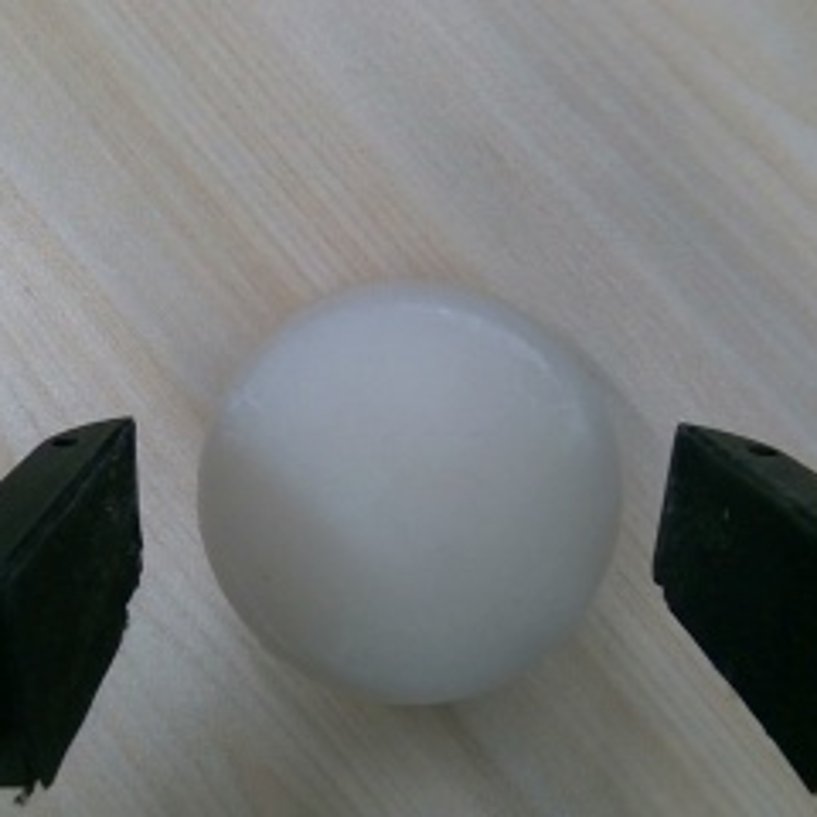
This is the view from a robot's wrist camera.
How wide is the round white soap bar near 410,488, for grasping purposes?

6.3 cm

